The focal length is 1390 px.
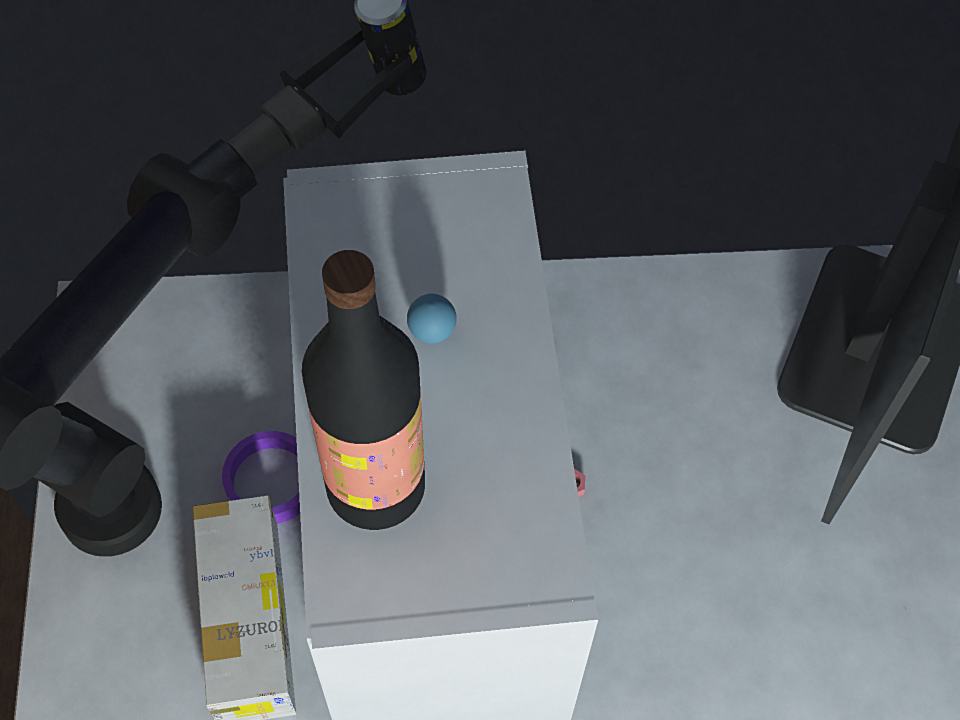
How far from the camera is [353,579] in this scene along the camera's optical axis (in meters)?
1.025

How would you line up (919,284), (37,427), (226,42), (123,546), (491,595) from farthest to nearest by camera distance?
1. (226,42)
2. (123,546)
3. (919,284)
4. (37,427)
5. (491,595)

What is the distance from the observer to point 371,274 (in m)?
0.798

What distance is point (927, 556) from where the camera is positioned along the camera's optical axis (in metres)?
1.374

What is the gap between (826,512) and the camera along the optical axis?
1.281m

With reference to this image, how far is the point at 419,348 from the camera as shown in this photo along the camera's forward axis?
1120 millimetres

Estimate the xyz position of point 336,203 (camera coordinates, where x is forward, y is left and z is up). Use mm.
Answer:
(1187, 123, 134)

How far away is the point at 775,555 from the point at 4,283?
1.504 metres

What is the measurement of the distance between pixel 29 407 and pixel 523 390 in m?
0.386

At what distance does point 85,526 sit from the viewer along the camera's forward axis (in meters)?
1.341

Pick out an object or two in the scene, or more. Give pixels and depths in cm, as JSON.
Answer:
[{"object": "bottle", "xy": [364, 402], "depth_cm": 87.2}, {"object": "can", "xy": [391, 40], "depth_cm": 139.3}]

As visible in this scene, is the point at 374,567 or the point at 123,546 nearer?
the point at 374,567

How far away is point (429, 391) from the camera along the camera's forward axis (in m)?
1.101

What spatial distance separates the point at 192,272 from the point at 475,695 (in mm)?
1373

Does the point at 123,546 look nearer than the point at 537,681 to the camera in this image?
No

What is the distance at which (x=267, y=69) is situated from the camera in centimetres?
258.2

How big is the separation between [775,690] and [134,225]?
0.744 m

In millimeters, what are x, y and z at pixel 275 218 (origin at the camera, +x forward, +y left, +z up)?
(2421, 357, 247)
